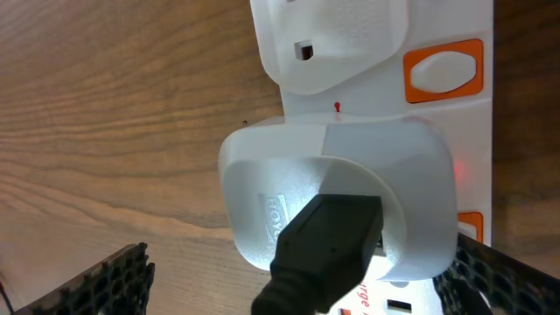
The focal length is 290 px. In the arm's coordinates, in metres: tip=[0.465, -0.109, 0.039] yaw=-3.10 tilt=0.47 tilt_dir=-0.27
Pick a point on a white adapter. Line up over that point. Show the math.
White adapter: pixel (280, 188)
Spot straight below the gripper: (276, 260)
Error right in the picture ≈ 0.005 m
Error up in the picture ≈ 0.031 m
Picture right, in the arm's axes = (cos(yaw), sin(yaw)) = (cos(-3.10), sin(-3.10)) = (-0.999, -0.042)
Picture up, in the arm's axes = (-sin(yaw), cos(yaw)) = (0.042, -0.999)
Move = error right × picture right + error up × picture up = 0.005 × (-0.999, -0.042) + 0.031 × (0.042, -0.999) = (-0.004, -0.031) m
Goal = tip + move = (0.465, -0.109) + (-0.004, -0.031) = (0.461, -0.140) m
Length of the move = √((-0.004)² + (-0.031)²) = 0.031 m
Already lined up (within 0.02 m)? 0.031 ≥ 0.02, so no
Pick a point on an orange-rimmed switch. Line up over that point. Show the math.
Orange-rimmed switch: pixel (442, 72)
Spot straight below the gripper: (276, 260)
Error right in the picture ≈ 0.041 m
Error up in the picture ≈ 0.060 m
Picture right, in the arm's axes = (cos(yaw), sin(yaw)) = (cos(-3.10), sin(-3.10)) = (-0.999, -0.042)
Picture up, in the arm's axes = (-sin(yaw), cos(yaw)) = (0.042, -0.999)
Move = error right × picture right + error up × picture up = 0.041 × (-0.999, -0.042) + 0.060 × (0.042, -0.999) = (-0.038, -0.062) m
Goal = tip + move = (0.465, -0.109) + (-0.038, -0.062) = (0.427, -0.171) m
Length of the move = √((-0.038)² + (-0.062)²) = 0.073 m
Already lined up (within 0.02 m)? 0.073 ≥ 0.02, so no
